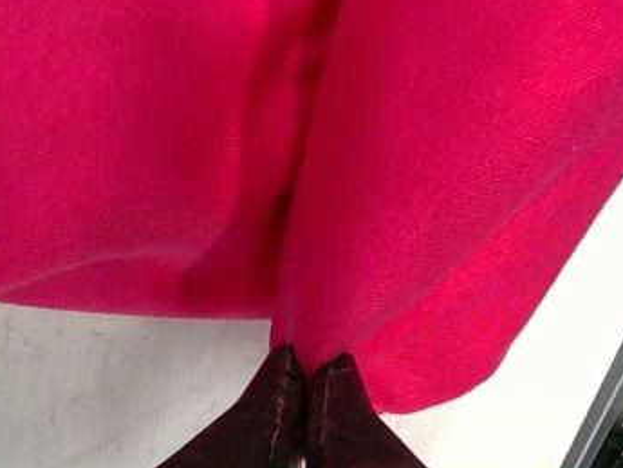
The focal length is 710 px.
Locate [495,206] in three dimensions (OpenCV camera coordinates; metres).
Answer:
(0.033, -0.005, 0.126)

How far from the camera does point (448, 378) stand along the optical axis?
170 millimetres

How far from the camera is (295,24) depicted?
5.63 inches

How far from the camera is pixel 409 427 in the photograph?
0.231 meters

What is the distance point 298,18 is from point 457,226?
0.053 metres

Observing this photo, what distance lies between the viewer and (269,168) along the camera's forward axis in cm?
15.2

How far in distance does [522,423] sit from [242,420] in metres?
0.185

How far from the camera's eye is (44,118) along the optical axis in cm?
12.8

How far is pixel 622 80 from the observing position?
0.122 meters

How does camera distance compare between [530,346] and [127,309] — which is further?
[530,346]

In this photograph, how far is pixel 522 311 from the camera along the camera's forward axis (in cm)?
17.0

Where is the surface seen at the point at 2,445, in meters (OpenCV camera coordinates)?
(-0.074, 0.051, 0.169)

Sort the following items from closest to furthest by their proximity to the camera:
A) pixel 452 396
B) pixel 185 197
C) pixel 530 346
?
1. pixel 185 197
2. pixel 452 396
3. pixel 530 346

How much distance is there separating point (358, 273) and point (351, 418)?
0.103ft

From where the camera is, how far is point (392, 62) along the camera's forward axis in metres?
0.120

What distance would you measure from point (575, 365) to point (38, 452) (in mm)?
186

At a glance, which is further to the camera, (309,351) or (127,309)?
(127,309)

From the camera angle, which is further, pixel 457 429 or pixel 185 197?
pixel 457 429

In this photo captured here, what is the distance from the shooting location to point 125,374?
0.176 m

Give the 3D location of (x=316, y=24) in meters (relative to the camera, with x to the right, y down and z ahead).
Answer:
(0.001, -0.041, 0.144)

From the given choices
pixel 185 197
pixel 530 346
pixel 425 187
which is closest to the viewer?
pixel 425 187

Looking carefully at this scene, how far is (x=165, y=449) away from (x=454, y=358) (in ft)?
0.273

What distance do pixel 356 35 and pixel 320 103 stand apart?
0.015m
